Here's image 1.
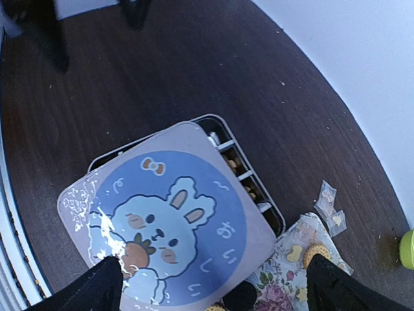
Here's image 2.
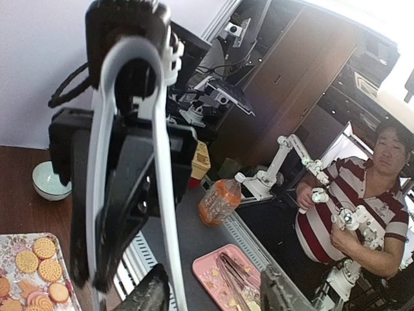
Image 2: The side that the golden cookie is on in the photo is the left.
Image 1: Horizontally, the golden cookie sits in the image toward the right.
